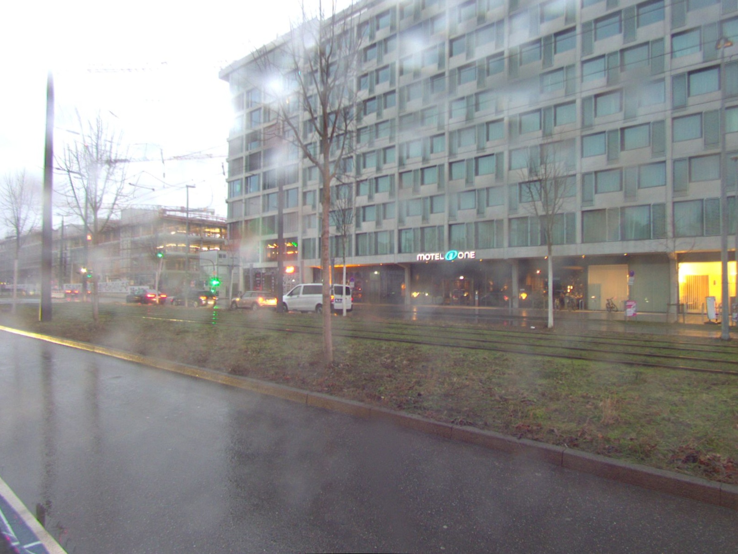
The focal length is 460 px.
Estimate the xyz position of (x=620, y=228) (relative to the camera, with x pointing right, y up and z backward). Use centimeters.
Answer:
(1805, 339, -3346)

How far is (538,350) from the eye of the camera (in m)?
9.64

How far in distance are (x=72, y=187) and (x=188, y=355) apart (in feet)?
27.0

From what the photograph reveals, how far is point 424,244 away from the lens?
146ft

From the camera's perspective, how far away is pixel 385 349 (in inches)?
376

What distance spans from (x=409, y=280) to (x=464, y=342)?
36.8 m

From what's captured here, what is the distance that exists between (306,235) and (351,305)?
29.5 m

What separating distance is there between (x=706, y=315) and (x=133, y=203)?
116 feet

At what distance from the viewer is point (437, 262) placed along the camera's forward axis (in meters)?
44.2

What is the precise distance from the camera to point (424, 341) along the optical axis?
437 inches

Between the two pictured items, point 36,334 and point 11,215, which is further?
point 11,215

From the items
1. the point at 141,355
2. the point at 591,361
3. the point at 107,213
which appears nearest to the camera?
the point at 591,361

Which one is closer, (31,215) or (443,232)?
(31,215)

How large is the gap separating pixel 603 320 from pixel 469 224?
50.2ft

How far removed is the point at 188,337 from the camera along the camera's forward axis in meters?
12.5

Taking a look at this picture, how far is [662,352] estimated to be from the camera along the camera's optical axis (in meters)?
9.52

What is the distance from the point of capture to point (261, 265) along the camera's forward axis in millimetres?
63762

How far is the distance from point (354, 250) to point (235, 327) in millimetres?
34951

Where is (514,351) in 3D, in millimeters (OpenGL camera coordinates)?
(2954, -1456, -9382)

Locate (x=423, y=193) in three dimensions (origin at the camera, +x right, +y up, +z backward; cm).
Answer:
(521, 780, -4440)

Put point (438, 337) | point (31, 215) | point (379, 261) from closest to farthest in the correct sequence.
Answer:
1. point (438, 337)
2. point (31, 215)
3. point (379, 261)

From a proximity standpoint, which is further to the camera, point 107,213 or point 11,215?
point 11,215

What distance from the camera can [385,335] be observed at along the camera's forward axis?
41.5 feet
